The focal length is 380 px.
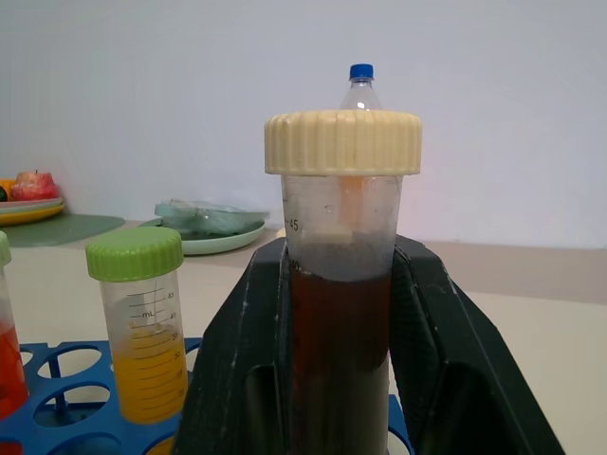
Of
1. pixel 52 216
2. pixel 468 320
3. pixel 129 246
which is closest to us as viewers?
pixel 468 320

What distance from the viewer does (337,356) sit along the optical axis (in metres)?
0.08

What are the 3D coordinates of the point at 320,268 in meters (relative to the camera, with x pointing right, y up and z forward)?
(0.004, -0.009, 0.077)

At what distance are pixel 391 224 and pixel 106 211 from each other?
78.5 centimetres

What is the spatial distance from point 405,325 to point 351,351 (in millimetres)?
14

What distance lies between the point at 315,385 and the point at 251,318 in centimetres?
3.0

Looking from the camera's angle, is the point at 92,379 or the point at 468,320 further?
the point at 92,379

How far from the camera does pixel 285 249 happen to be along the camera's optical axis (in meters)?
0.09

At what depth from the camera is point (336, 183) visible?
0.07 meters

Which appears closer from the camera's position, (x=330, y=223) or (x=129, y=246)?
(x=330, y=223)

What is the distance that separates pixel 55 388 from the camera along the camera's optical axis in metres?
0.16

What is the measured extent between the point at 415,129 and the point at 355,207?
0.064ft

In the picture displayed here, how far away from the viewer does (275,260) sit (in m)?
0.08

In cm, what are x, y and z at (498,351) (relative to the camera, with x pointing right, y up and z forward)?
(3.2, -2.1, 6.0)

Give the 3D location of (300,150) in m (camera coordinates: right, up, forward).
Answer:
(0.000, 0.014, 0.070)

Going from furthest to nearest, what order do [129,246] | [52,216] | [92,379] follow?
[52,216] > [92,379] > [129,246]

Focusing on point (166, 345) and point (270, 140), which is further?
point (166, 345)

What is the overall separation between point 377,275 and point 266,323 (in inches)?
1.07

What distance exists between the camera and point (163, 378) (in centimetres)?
13.9

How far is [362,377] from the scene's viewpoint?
8.2 cm

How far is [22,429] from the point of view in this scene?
13.6cm

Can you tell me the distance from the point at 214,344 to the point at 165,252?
74 millimetres

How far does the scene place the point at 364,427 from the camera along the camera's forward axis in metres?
0.09
